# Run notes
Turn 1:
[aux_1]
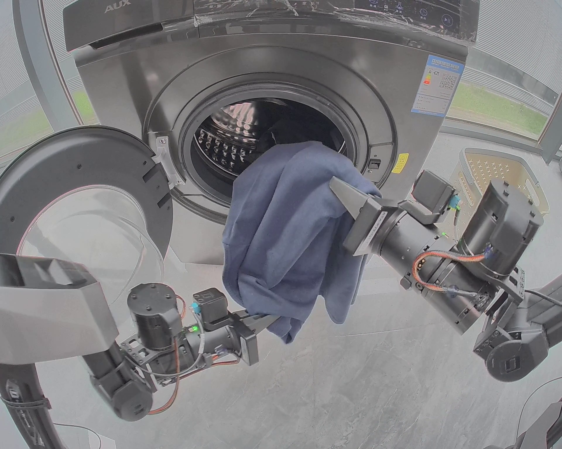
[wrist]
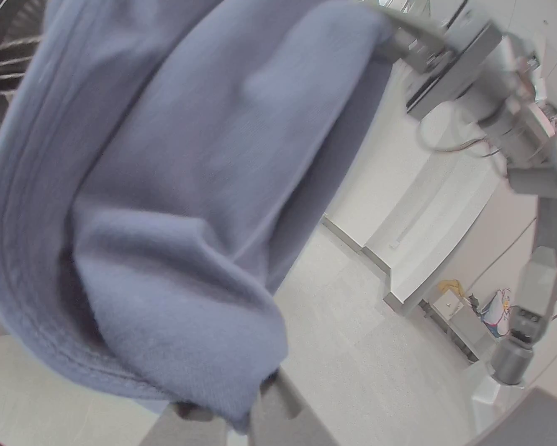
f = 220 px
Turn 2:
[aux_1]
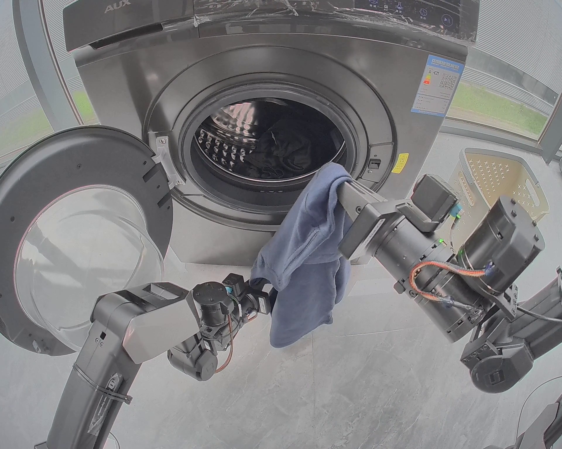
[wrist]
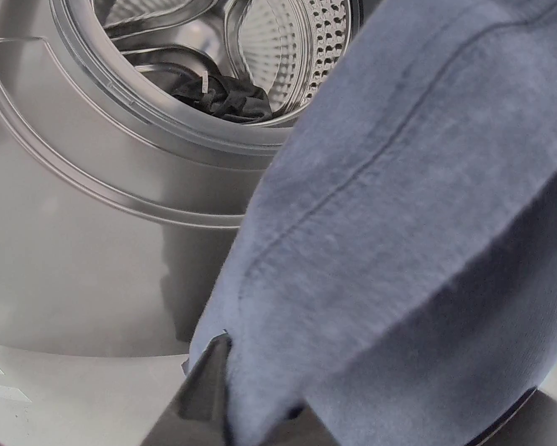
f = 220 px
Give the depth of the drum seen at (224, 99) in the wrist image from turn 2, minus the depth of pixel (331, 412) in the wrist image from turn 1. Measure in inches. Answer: -10.7 inches
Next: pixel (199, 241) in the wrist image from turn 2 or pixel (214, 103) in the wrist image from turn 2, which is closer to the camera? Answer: pixel (199, 241) in the wrist image from turn 2
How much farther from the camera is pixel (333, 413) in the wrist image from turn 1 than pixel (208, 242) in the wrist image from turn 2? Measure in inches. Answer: 13.4 inches
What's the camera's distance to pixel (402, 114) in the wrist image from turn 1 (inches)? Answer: around 79.1 inches
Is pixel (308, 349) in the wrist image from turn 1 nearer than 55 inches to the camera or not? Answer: yes
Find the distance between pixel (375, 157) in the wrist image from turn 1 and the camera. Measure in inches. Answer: around 87.4 inches
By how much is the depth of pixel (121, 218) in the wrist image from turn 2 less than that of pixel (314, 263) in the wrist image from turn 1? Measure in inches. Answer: 50.2 inches
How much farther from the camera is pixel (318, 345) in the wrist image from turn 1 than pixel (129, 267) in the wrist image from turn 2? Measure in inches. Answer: 23.6 inches
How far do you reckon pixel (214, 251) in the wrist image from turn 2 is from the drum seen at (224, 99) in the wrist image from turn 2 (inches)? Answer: around 7.7 inches
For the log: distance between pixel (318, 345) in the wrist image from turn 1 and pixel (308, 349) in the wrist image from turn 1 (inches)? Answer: around 2.6 inches
